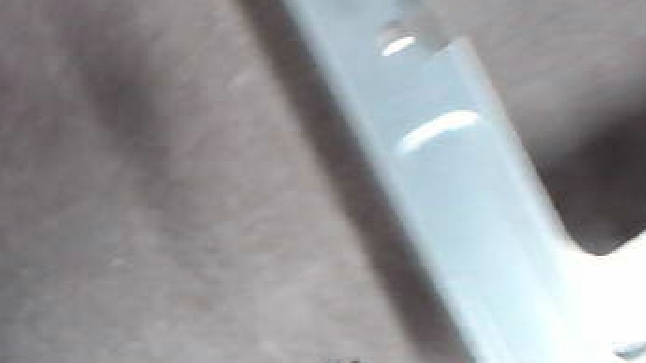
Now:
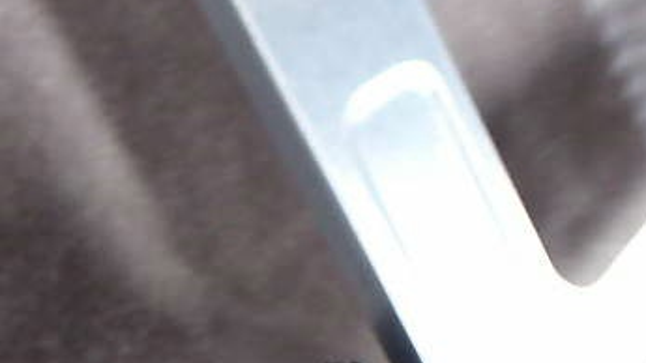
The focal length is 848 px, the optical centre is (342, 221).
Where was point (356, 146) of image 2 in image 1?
[404, 160]
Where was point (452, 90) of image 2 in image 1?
[480, 125]
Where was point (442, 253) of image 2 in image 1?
[461, 222]
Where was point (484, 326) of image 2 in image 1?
[489, 268]
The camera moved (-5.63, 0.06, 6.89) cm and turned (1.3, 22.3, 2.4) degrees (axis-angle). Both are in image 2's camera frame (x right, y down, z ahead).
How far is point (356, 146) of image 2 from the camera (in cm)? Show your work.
In image 1: (404, 160)
Lens distortion: small
Without the rotation = (404, 160) rotated by (-1.3, -22.3, -2.4) degrees = (62, 182)
Disparity in x = 62 − 356 = -294 px
Pixels from centre = 62 − 342 = -280 px
Depth = (focal length × move right − pixels from centre × move ahead) ÷ disparity = (848 × (-5.63) − (-280) × 6.89) ÷ (-294) = (-4774.24 − (-1929.2)) ÷ (-294) = -2845.04 ÷ (-294) = 9.7 cm
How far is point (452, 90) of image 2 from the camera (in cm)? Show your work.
In image 1: (480, 125)
Lens distortion: small
Without the rotation = (480, 125) rotated by (-1.3, -22.3, -2.4) degrees = (142, 145)
Disparity in x = 142 − 452 = -310 px
Pixels from centre = 142 − 342 = -200 px
Depth = (focal length × move right − pixels from centre × move ahead) ÷ disparity = (848 × (-5.63) − (-200) × 6.89) ÷ (-310) = (-4774.24 − (-1378)) ÷ (-310) = -3396.24 ÷ (-310) = 11.0 cm
